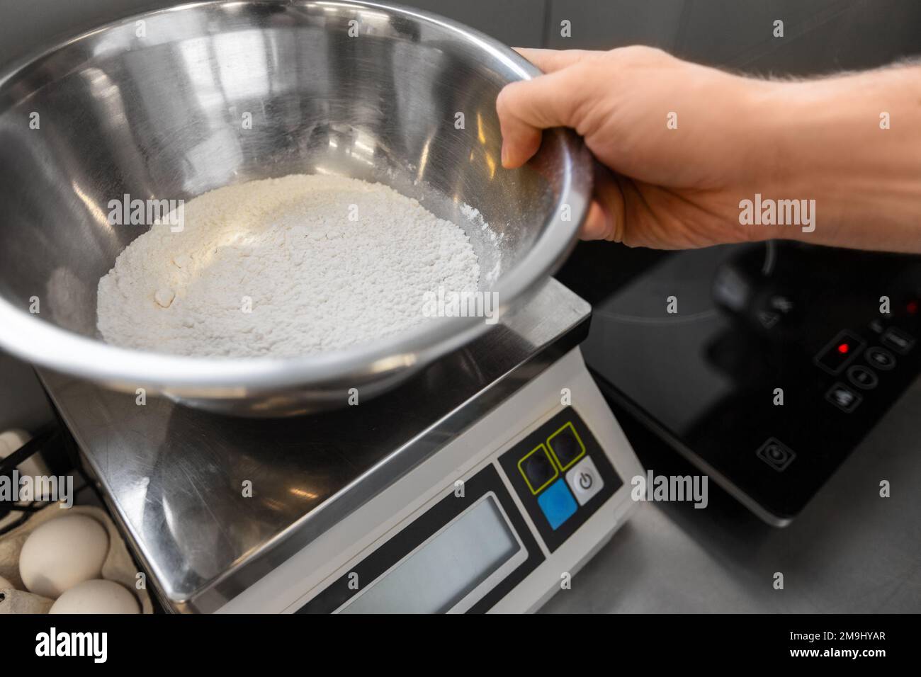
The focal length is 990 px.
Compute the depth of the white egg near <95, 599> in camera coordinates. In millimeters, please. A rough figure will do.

476

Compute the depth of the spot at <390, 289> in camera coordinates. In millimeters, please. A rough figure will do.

459

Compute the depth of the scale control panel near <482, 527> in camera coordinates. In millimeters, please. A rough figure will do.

479

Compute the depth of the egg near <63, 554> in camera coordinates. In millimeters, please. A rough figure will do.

496

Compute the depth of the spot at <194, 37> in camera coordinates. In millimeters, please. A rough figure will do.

494

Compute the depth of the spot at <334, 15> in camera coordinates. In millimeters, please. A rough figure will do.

496

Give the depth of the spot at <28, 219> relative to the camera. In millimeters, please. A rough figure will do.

436

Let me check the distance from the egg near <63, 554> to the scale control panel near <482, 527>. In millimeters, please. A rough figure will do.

211

